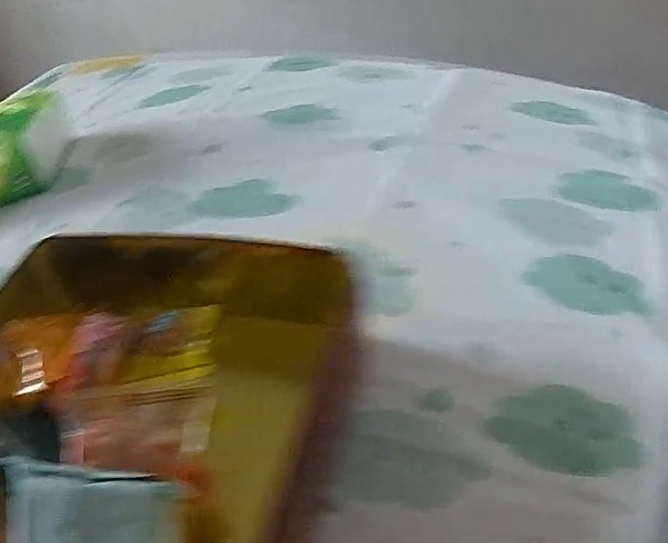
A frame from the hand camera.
### In terms of distance to the camera, which is greater: pixel [284, 416] or pixel [308, 111]?
pixel [308, 111]

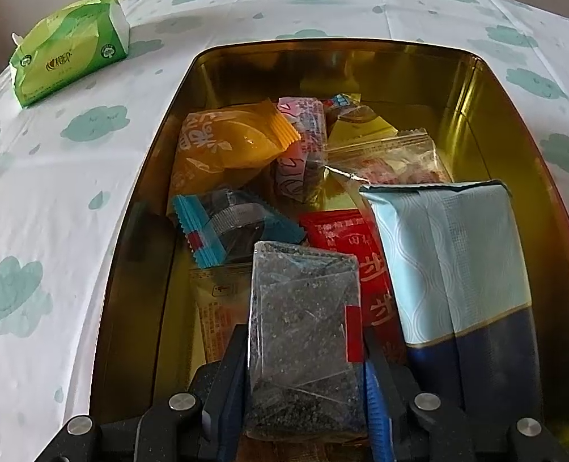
### In terms of distance to the camera, which is greater: pixel [75, 95] or pixel [195, 302]?
pixel [75, 95]

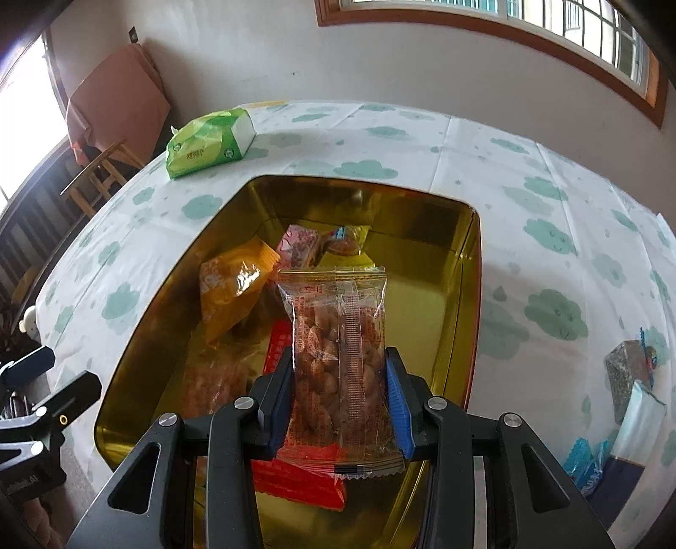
### In terms of distance to the camera, which is greater: pixel [374, 64] or pixel [304, 308]?
pixel [374, 64]

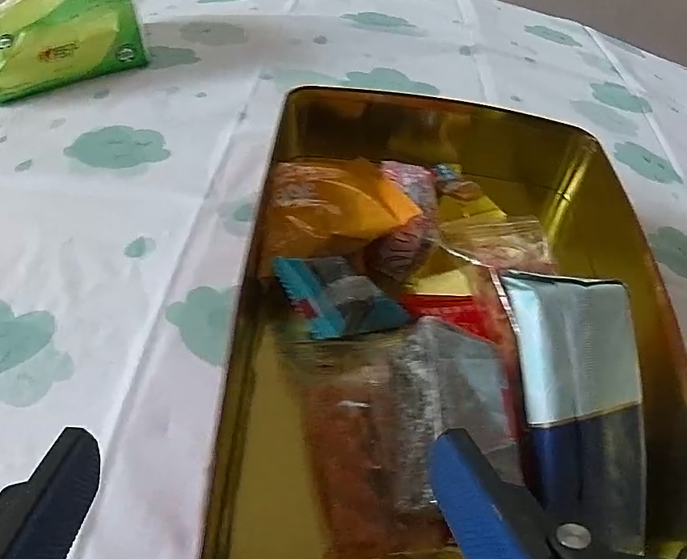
### In terms of distance to the camera, which is greater: pixel [228, 109] or pixel [594, 413]?
pixel [228, 109]

